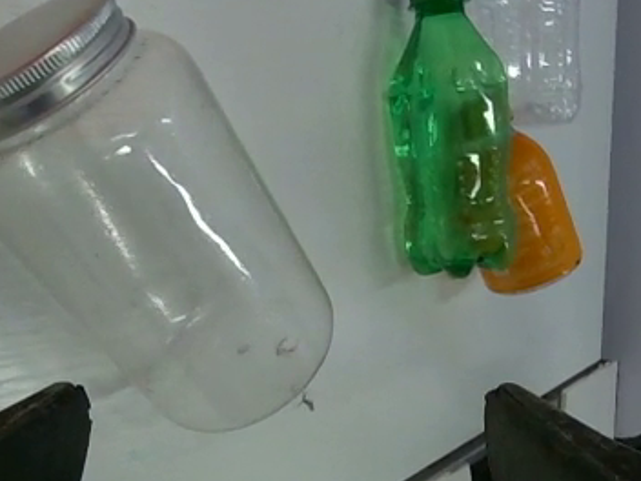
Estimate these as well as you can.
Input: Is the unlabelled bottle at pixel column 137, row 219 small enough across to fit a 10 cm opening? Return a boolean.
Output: True
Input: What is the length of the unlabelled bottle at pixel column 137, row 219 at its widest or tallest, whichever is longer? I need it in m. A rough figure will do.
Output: Approximately 0.13 m
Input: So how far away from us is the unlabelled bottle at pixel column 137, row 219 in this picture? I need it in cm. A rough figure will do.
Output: Approximately 18 cm
